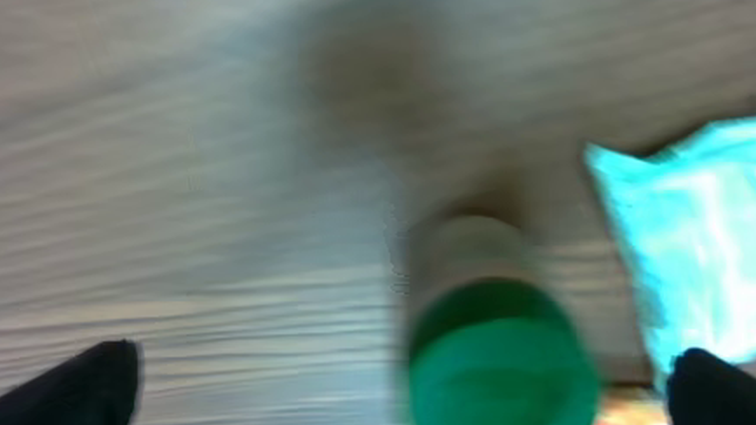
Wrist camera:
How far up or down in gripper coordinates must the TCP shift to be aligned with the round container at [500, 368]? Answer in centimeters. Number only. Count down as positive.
4.1
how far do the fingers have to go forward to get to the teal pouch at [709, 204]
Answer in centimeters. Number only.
13.1
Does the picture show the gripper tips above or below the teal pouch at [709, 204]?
Below.
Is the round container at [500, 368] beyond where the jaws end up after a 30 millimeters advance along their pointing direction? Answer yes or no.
Yes.
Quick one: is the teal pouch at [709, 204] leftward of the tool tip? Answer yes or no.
No.
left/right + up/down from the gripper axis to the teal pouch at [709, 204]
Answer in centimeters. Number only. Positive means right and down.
12.4, 3.8
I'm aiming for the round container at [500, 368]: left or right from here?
right
